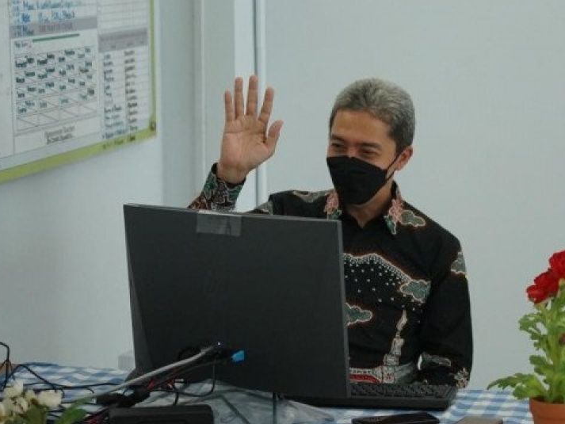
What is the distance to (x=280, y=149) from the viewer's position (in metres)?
8.70

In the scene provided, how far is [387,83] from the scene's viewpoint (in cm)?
526

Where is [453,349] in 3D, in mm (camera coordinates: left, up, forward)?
(-352, -284, 5148)

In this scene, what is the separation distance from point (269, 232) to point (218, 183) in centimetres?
126

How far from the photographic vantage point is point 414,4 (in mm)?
8322

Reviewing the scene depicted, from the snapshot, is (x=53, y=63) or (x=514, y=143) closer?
(x=53, y=63)

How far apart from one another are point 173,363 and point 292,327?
28cm

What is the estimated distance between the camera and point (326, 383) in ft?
13.9

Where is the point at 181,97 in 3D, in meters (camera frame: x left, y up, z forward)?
(0.32, 0.36, 7.93)

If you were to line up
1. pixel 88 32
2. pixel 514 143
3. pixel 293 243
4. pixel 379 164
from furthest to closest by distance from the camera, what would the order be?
pixel 514 143 > pixel 88 32 > pixel 379 164 > pixel 293 243

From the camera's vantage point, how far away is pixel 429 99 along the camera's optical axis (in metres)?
8.39

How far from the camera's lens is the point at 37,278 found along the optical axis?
6.06 metres

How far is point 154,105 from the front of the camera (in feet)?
23.9

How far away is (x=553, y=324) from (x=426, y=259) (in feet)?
4.05

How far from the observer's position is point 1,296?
572 centimetres

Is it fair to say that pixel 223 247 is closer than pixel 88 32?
Yes

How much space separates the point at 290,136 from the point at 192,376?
426 cm

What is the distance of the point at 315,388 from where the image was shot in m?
4.26

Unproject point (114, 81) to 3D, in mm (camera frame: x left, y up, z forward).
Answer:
(445, 346, 6639)

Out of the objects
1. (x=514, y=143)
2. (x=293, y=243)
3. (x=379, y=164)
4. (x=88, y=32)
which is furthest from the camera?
(x=514, y=143)

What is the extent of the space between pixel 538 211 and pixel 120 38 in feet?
6.87

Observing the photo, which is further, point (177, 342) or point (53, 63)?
point (53, 63)

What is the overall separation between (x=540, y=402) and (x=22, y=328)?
7.08ft
